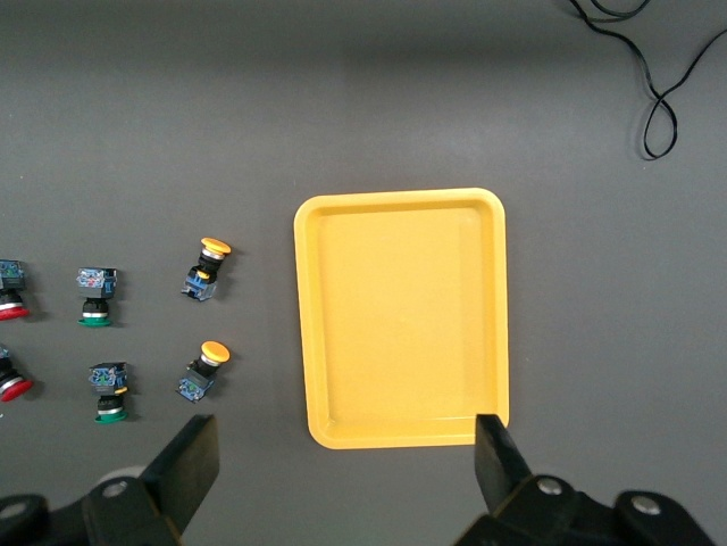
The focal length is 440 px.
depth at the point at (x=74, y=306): 62 cm
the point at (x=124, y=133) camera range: 59 cm
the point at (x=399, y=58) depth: 57 cm
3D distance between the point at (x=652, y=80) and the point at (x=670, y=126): 6 cm
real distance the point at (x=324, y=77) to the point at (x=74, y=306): 47 cm
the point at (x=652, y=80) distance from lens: 55 cm
